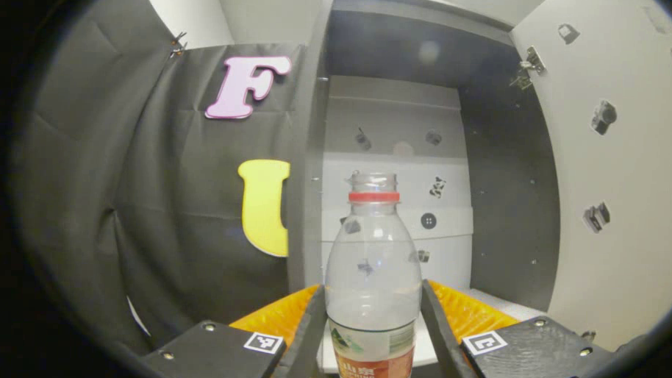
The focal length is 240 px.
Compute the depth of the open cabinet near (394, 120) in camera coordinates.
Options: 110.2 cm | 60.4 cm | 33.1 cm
60.4 cm
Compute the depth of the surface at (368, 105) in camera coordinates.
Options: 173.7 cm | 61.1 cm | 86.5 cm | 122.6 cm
61.1 cm
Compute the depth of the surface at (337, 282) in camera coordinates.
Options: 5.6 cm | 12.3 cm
12.3 cm
